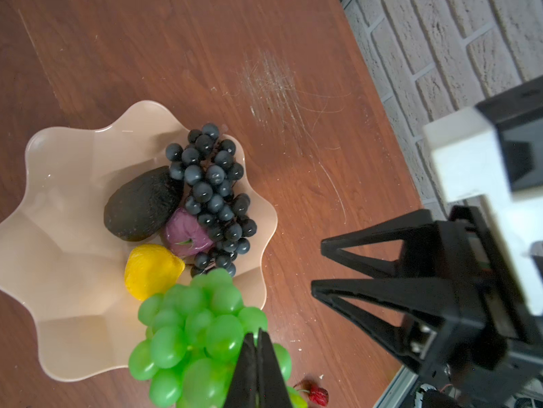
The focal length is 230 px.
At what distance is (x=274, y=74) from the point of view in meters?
0.41

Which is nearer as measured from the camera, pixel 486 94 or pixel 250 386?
pixel 250 386

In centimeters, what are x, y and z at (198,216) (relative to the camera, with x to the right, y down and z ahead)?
(-7.3, 1.2, 22.3)

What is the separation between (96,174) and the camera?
0.747 ft

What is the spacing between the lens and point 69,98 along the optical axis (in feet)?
0.81

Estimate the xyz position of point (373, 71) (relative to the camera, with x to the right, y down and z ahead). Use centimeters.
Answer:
(24.7, -30.3, 58.5)

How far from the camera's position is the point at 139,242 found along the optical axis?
0.808 feet

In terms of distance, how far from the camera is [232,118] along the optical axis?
349 millimetres

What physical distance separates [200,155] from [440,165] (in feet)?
0.63

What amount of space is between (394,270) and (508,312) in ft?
0.21

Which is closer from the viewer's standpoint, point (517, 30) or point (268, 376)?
point (268, 376)

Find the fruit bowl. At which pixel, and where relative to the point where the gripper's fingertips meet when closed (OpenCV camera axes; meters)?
[54, 226], offset (-0.191, -0.035, 0.103)

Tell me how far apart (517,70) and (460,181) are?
0.50 metres

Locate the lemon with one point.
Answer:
[152, 270]

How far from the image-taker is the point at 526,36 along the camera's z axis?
0.40m

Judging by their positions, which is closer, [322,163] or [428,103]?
[322,163]

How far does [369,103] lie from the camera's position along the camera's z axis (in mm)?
529

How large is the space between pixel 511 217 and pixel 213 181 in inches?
7.63

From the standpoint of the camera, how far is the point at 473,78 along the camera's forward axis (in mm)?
462
